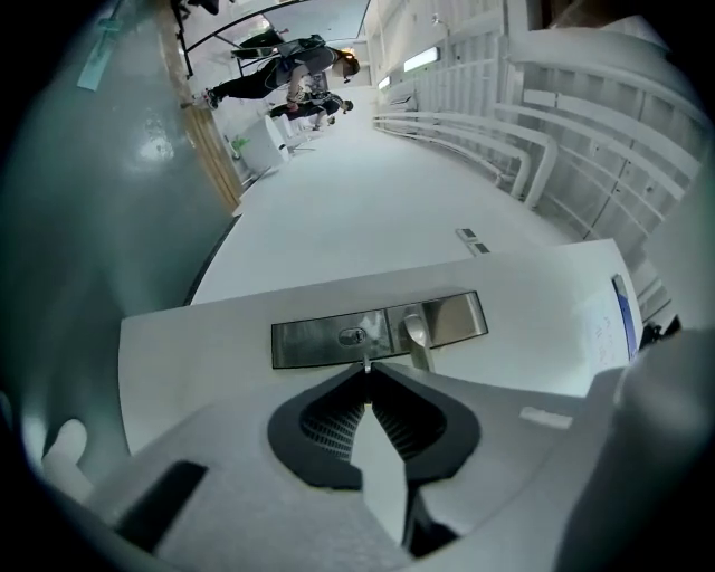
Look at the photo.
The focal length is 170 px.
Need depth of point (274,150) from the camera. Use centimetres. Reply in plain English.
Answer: Relative to the camera, point (274,150) sits at a depth of 171.1 cm.
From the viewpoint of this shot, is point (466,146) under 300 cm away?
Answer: yep
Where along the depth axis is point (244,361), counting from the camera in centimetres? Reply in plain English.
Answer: In camera coordinates, point (244,361) has a depth of 22.7 cm.
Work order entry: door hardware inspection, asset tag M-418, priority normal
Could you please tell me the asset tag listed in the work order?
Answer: M-418
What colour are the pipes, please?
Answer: White
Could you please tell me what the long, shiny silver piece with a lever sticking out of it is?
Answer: A door handle plate
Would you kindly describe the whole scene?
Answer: A gripper is positioned in front of a white surface fitted with shiny metal hardware, and the view appears turned on its side. Beyond it is a bright indoor space with white walls, white pipes and a smooth floor. A few people in dark clothing can be seen in the background.
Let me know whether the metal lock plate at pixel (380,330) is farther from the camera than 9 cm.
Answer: yep
